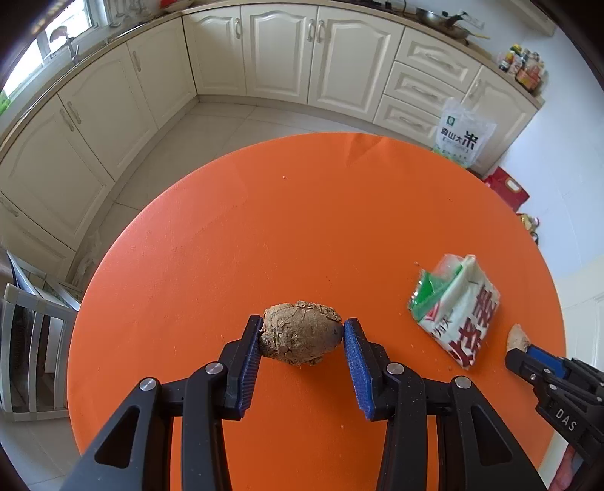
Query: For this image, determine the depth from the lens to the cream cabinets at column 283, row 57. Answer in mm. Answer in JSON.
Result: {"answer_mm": 1121}
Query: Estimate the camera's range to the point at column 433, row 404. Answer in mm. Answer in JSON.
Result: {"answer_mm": 61}
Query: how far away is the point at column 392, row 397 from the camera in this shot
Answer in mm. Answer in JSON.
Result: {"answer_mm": 65}
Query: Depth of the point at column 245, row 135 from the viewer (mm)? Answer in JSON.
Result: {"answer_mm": 1399}
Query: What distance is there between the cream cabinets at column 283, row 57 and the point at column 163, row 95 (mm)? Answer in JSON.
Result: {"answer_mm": 906}
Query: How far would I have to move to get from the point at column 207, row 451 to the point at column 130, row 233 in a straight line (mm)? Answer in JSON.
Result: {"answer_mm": 194}
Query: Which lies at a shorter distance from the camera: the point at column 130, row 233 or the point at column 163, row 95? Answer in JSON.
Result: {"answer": "point at column 130, row 233"}
